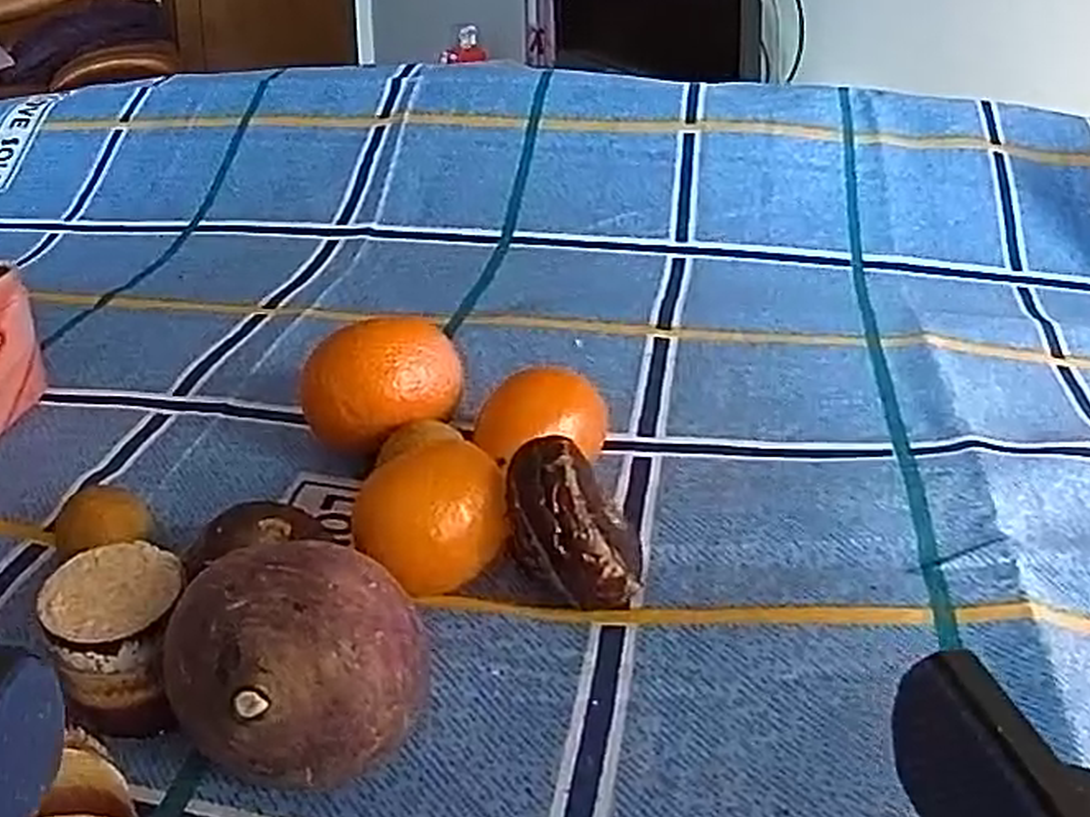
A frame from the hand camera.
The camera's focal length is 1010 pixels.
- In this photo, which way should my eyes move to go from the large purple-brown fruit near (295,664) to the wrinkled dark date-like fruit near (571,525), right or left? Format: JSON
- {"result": "right"}
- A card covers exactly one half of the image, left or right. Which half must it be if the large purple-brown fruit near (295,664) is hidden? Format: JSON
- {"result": "left"}
